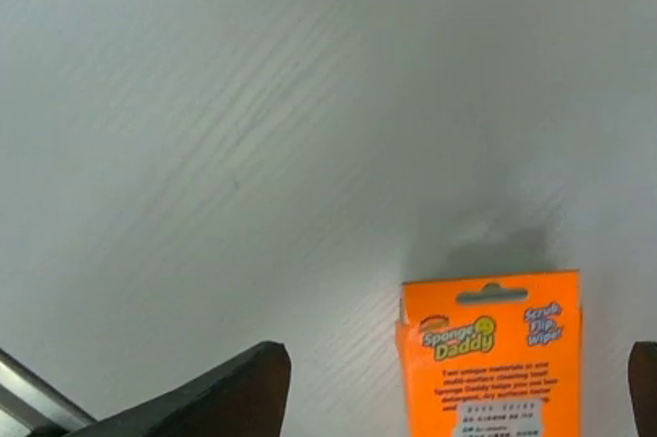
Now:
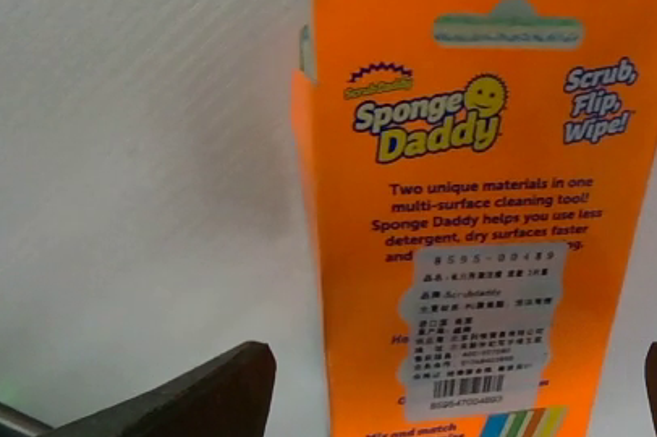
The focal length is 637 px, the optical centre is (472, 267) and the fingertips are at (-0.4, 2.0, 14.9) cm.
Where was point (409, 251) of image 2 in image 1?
[454, 405]
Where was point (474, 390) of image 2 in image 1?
out of view
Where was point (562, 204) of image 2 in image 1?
[533, 377]
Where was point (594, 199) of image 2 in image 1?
[551, 373]
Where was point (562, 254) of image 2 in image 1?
[539, 405]
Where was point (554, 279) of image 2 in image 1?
[537, 419]
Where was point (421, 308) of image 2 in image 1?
out of view
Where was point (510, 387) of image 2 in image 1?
out of view
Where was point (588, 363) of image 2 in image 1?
out of view
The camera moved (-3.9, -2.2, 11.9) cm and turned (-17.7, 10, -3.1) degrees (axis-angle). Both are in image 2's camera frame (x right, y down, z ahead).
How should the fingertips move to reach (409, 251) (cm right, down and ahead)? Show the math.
Same point in image 1: (454, 405)
Lens distortion: small
Without the rotation = (454, 405) rotated by (17.7, -10, 3.1) degrees = (339, 202)
Shift in x = 339 − 409 = -70 px
Pixels from centre = 339 − 472 = -133 px
Depth = (focal length × move right − pixels from centre × move ahead) ÷ shift = (637 × (-3.9) − (-133) × 11.9) ÷ (-70) = (-2484.3 − (-1582.7)) ÷ (-70) = -901.6 ÷ (-70) = 12.9 cm
Right of the camera = (x − centre x) × depth ÷ focal length = (409 − 472) × 12.9 ÷ 637 = -1.3 cm
Down from the camera = (y − centre y) × depth ÷ focal length = (251 − 267) × 12.9 ÷ 637 = -0.3 cm
Offset = (right, down, depth) − fingertips = (-1.3, -0.3, 12.9) − (-0.4, 2.0, 14.9) = (-0.9, -2.3, -2.0) cm
Between the fingers? no
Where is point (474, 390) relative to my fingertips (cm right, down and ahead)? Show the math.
Same point in image 1: out of view, so can't triangulate
Depth by eye ≈ 15.4 cm
Right of the camera = (x − centre x) × depth ÷ focal length = (474 − 472) × 15.4 ÷ 637 = 0.0 cm
Down from the camera = (y − centre y) × depth ÷ focal length = (390 − 267) × 15.4 ÷ 637 = 3.0 cm
Offset = (right, down, depth) − fingertips = (0.0, 3.0, 15.4) − (-0.4, 2.0, 14.9) = (0.4, 1.0, 0.5) cm
Between the fingers? yes
